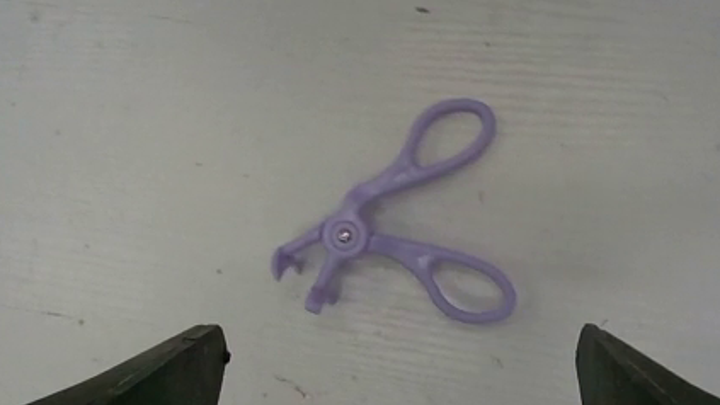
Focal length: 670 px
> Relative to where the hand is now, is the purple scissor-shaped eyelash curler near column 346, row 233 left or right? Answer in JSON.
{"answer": "left"}
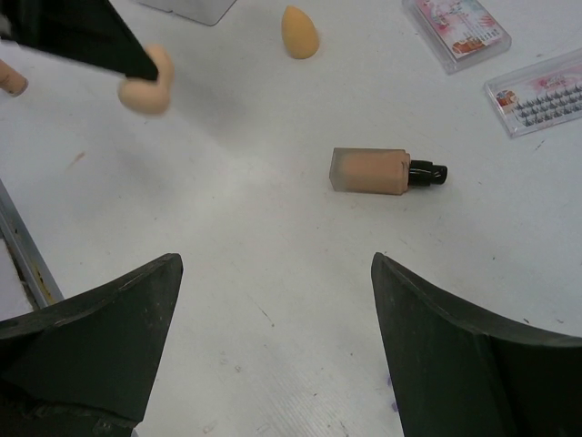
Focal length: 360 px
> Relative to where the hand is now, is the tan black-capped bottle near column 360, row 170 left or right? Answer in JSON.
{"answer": "right"}
